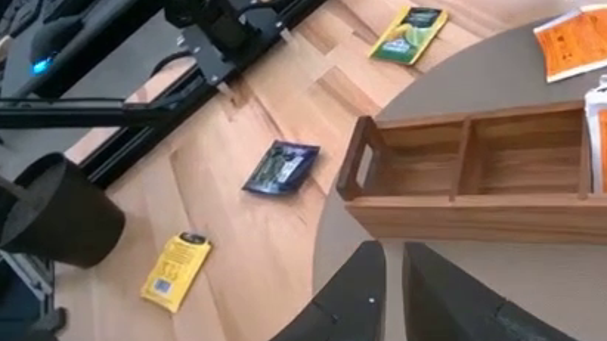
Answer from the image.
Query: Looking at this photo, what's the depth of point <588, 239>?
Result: 26.7 cm
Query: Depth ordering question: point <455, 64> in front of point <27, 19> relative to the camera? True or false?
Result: true
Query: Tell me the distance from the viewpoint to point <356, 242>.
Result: 38.1 cm
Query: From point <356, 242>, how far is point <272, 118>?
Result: 22.1 cm
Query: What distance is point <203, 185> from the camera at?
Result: 55.1 cm
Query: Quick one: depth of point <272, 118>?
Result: 55.2 cm
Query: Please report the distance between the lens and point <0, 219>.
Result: 56.8 cm
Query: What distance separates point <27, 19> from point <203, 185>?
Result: 89.8 cm
